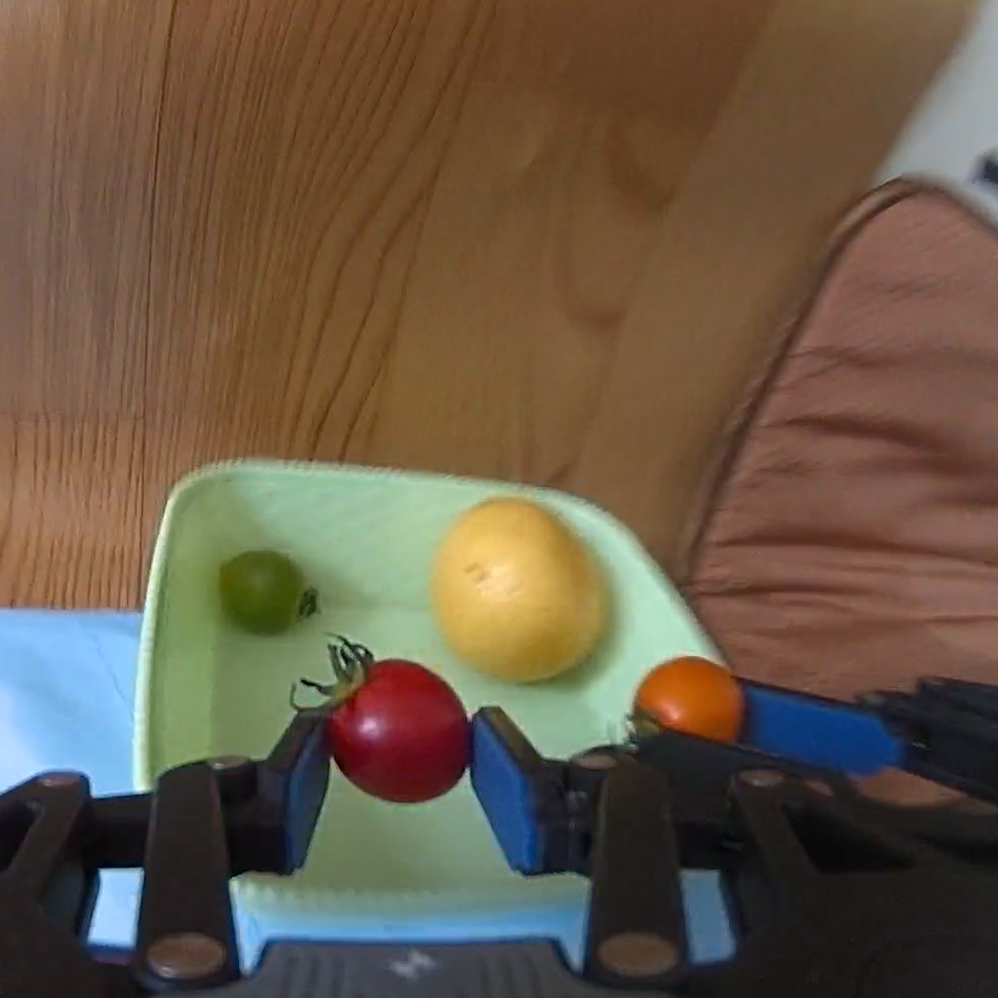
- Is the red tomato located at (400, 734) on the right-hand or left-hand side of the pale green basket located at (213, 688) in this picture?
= right
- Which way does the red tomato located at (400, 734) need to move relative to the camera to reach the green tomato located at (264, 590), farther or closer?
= farther
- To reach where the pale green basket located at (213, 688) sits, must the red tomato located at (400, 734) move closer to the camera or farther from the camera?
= farther
